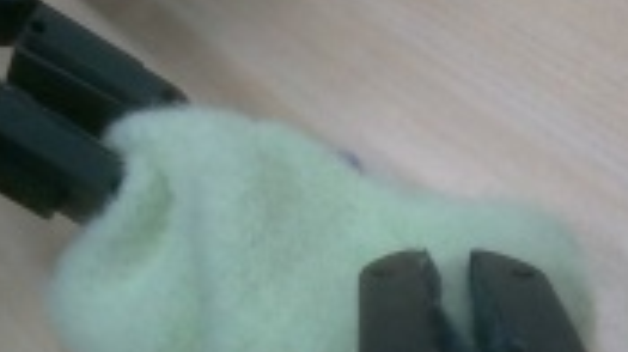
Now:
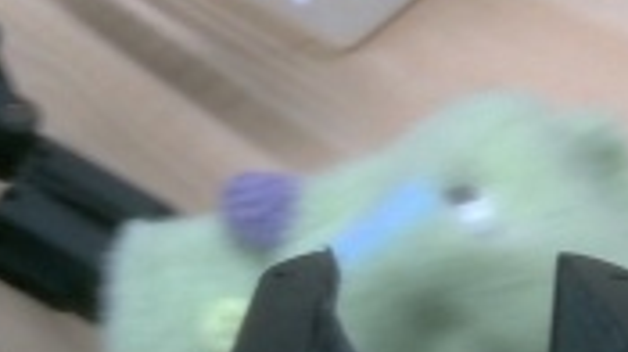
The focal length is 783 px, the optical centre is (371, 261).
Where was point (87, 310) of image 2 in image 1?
moved
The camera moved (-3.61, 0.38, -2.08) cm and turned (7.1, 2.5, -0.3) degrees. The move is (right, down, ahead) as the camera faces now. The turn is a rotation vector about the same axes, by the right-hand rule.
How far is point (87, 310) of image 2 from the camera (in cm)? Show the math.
Same point in image 1: it moved, so can't triangulate
Estimated depth ~ 16.7 cm
